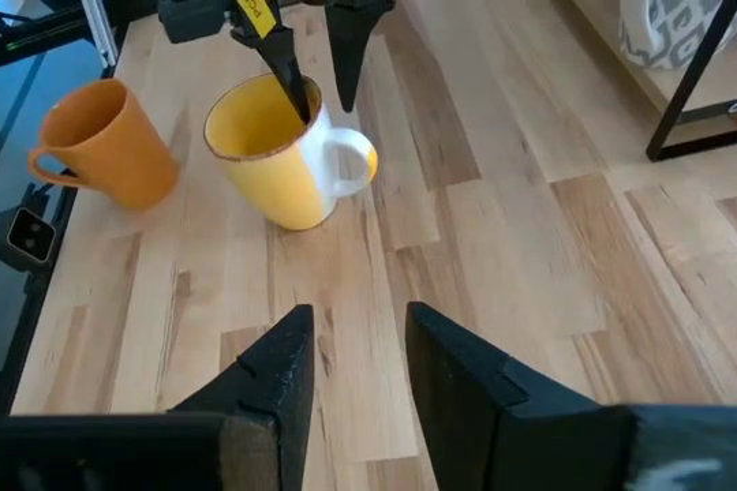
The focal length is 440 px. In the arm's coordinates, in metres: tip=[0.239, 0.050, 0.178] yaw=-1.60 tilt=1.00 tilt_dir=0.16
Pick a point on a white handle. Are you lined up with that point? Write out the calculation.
White handle: at (643, 34)
Going straight down, the gripper lands at: (428, 459)
Offset right in the picture ≈ 0.175 m
Offset up in the picture ≈ 0.226 m
Picture right, in the arm's axes = (cos(yaw), sin(yaw)) = (cos(-1.60), sin(-1.60)) = (-0.029, -1.000)
Picture up, in the arm's axes = (-sin(yaw), cos(yaw)) = (1.000, -0.029)
Move = offset right × picture right + offset up × picture up = 0.175 × (-0.029, -1.000) + 0.226 × (1.000, -0.029) = (0.221, -0.182) m
Goal = tip + move = (0.239, 0.050) + (0.221, -0.182) = (0.460, -0.132) m
Length of the move = √(0.221² + (-0.182)²) = 0.286 m
Lined up (within 0.02 m)? 0.286 ≥ 0.02, so no
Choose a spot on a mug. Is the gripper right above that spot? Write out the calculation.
Mug: at (251, 123)
Going straight down, the gripper lands at: (428, 459)
Offset right in the picture ≈ -0.093 m
Offset up in the picture ≈ 0.221 m
Picture right, in the arm's axes = (cos(yaw), sin(yaw)) = (cos(-1.60), sin(-1.60)) = (-0.029, -1.000)
Picture up, in the arm's axes = (-sin(yaw), cos(yaw)) = (1.000, -0.029)
Move = offset right × picture right + offset up × picture up = -0.093 × (-0.029, -1.000) + 0.221 × (1.000, -0.029) = (0.224, 0.087) m
Goal = tip + move = (0.239, 0.050) + (0.224, 0.087) = (0.463, 0.137) m
Length of the move = √(0.224² + 0.087²) = 0.240 m
Lined up (within 0.02 m)? 0.240 ≥ 0.02, so no
